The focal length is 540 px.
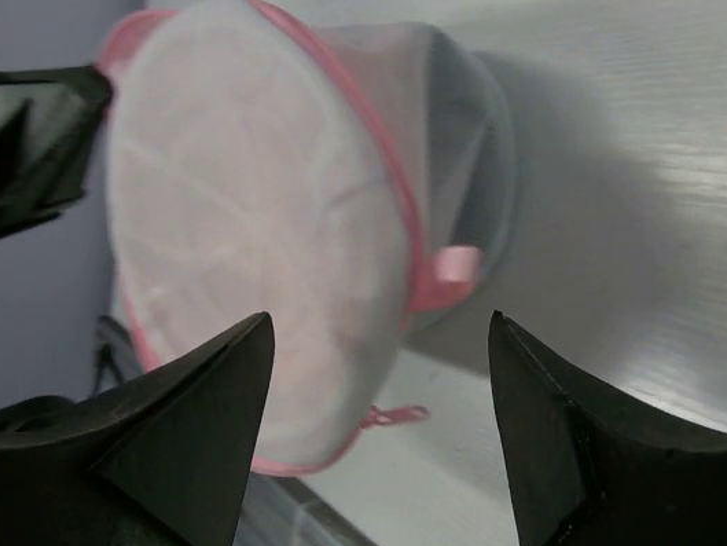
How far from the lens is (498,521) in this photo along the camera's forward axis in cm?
25.0

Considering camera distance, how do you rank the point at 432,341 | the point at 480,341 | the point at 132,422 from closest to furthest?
the point at 132,422
the point at 480,341
the point at 432,341

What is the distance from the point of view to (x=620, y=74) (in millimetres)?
211

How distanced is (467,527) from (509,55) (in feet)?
0.756

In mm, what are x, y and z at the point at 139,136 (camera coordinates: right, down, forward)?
(-88, -54, 217)

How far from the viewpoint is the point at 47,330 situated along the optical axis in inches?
28.11

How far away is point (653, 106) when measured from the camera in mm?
200

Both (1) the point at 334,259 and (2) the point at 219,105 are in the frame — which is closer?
(1) the point at 334,259

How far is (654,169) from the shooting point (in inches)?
7.85

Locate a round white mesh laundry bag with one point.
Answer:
[265, 182]

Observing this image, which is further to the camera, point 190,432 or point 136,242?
point 136,242

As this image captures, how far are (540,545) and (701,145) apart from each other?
0.160 metres

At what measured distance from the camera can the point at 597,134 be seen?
0.714 ft

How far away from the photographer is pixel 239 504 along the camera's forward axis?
12.5cm

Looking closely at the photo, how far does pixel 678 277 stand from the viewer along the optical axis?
0.630 feet

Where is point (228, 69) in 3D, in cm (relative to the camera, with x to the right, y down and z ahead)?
(-4.3, -6.5, 17.4)

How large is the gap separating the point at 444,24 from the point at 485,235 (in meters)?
0.121

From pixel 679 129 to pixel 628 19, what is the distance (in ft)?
0.173
